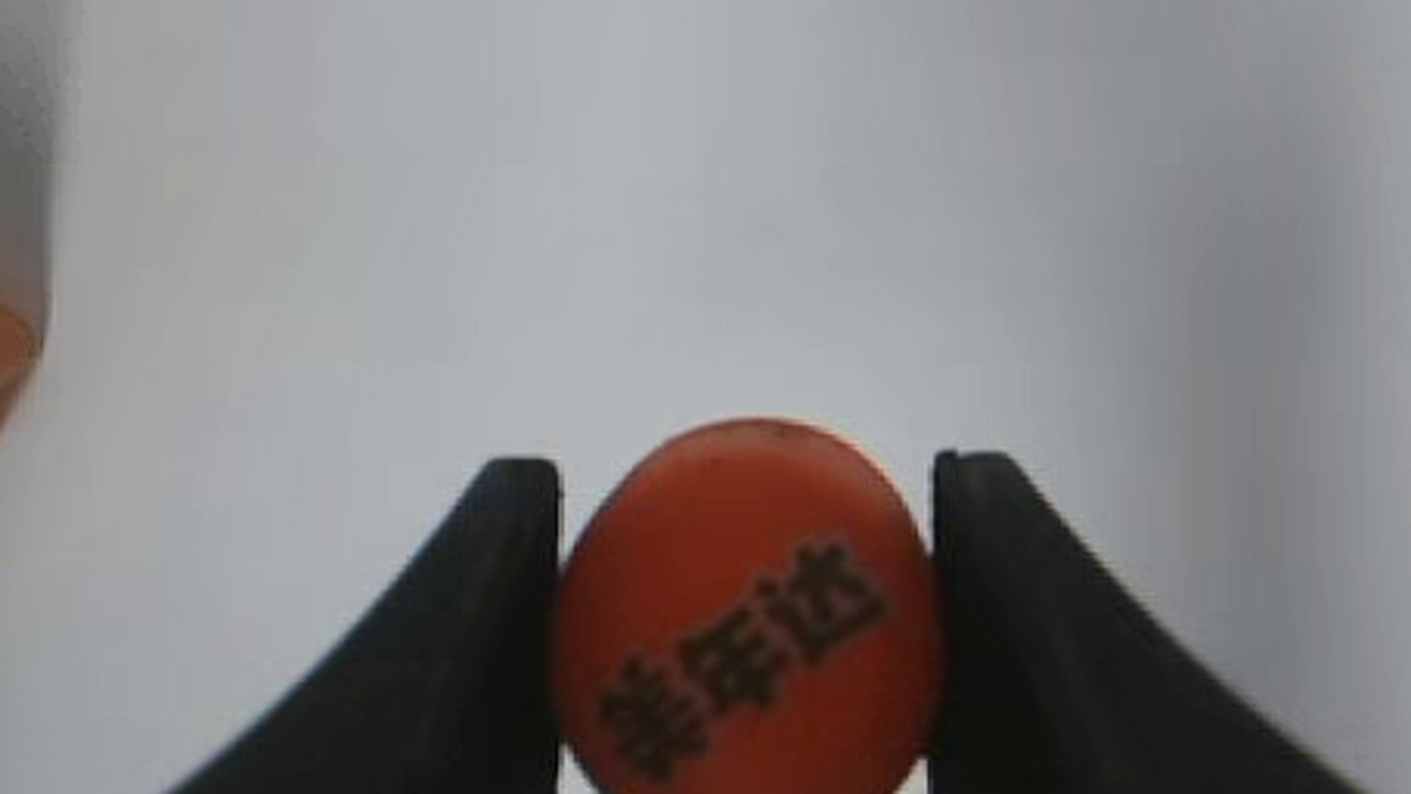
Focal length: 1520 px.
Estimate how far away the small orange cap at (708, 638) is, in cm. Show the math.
Physical size ~ 2.7 cm
Edge pixels: (556, 638), (938, 638)
Size in pixels = 938 - 556 = 382 px
Distance = focal length * physical size / size in pixels = 1520 * 2.7 / 382 = 10.7 cm
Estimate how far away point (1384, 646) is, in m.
0.33
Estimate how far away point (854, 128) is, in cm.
34.8
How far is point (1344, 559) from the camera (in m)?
0.33
